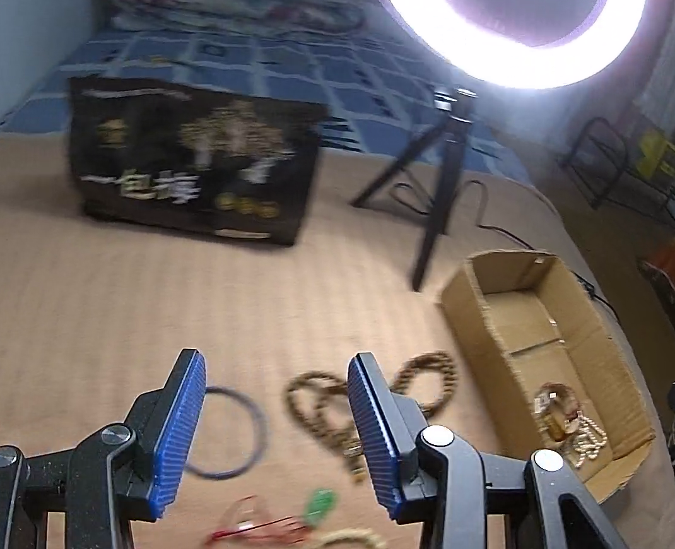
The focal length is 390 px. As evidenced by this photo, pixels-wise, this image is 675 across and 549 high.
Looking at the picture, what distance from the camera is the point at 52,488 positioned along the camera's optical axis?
0.06 metres

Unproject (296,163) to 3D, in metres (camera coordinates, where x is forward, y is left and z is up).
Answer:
(0.324, 0.033, 0.096)

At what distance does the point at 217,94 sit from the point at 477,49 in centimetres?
21.7

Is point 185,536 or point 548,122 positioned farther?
point 548,122

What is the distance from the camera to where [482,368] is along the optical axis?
32.4cm

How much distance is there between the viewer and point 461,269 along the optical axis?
35.3 cm

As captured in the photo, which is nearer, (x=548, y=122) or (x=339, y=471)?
(x=339, y=471)

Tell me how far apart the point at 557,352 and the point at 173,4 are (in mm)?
1047

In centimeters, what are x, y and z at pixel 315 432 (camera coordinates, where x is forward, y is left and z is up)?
(26.8, 1.3, -11.5)

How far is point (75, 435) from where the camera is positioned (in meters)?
0.20

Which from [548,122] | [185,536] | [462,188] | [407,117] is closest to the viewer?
[185,536]

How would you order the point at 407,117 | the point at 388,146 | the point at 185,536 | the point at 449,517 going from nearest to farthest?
1. the point at 449,517
2. the point at 185,536
3. the point at 388,146
4. the point at 407,117

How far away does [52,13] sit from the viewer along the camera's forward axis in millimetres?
490

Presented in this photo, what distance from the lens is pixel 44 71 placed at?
53.4 centimetres

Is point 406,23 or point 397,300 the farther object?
point 397,300

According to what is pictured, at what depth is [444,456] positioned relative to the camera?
7.2 cm

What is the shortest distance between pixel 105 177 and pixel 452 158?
0.32m

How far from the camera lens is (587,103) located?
1.71 metres

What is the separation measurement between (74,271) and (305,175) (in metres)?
0.23

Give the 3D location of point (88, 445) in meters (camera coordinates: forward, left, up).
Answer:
(0.068, 0.054, -0.040)

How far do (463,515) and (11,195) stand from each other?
470 mm

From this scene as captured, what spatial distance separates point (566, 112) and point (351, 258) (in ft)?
6.79

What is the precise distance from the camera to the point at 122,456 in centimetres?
6.9
